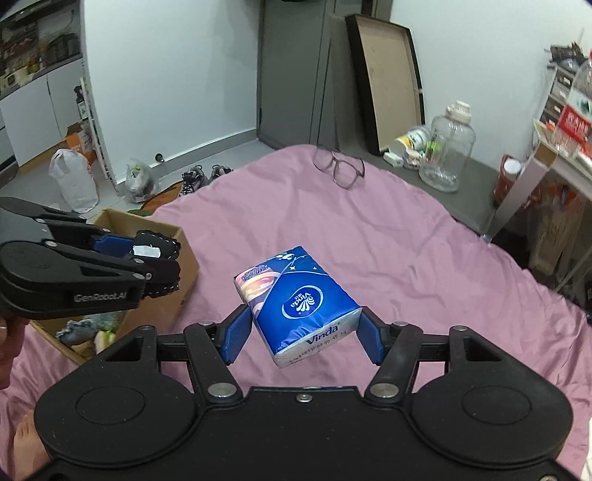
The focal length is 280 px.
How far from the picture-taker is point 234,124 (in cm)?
150.5

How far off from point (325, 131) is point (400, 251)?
102.6cm

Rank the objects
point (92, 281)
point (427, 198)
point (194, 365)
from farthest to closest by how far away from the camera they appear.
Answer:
point (427, 198) → point (92, 281) → point (194, 365)

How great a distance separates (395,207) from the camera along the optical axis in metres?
0.498

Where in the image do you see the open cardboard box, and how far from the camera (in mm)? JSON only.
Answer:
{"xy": [185, 259], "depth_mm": 320}

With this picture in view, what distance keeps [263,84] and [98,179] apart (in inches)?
44.79

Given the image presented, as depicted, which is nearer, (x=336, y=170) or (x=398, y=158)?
(x=336, y=170)

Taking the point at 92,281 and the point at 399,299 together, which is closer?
the point at 92,281

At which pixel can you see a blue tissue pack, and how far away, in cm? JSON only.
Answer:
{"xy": [296, 300], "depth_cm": 13.3}

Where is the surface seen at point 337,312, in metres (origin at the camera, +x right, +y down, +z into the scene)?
(0.015, 0.032, 0.125)

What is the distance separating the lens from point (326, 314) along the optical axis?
12.5 cm

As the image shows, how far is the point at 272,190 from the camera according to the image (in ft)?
1.658

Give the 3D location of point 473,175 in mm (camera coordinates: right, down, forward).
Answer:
(522, -212, 716)

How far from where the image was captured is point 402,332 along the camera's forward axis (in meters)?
0.089

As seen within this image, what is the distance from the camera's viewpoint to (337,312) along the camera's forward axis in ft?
0.411

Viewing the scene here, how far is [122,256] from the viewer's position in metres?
0.179

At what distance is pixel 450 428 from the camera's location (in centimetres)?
4.0

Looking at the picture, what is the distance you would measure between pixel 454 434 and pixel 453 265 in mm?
421

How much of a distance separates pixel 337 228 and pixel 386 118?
474 millimetres
